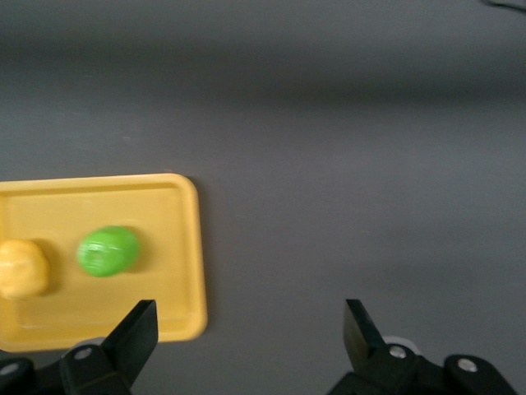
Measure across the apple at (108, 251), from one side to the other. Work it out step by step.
Actual size ≈ 7.1 cm
Opposite edges: (97, 229), (119, 273)
Size in pixels = sqrt((119 - 97)^2 + (273 - 229)^2) = 49 px
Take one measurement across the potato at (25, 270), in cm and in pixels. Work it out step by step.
Actual size ≈ 8.3 cm
Opposite edges: (25, 240), (25, 298)
Size in pixels = 298 - 240 = 58 px
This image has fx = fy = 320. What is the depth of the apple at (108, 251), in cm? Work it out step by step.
Distance from the camera = focal length * actual size / size in pixels = 320 * 7.1 / 49 = 46.4 cm
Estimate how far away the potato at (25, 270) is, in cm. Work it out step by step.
Distance from the camera = focal length * actual size / size in pixels = 320 * 8.3 / 58 = 45.8 cm
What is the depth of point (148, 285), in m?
0.518
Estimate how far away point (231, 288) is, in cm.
52.6
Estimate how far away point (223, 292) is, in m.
0.527
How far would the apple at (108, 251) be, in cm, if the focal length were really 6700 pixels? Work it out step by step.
Distance from the camera = focal length * actual size / size in pixels = 6700 * 7.1 / 49 = 970.8 cm
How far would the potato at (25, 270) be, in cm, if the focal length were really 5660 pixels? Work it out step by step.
Distance from the camera = focal length * actual size / size in pixels = 5660 * 8.3 / 58 = 810.0 cm
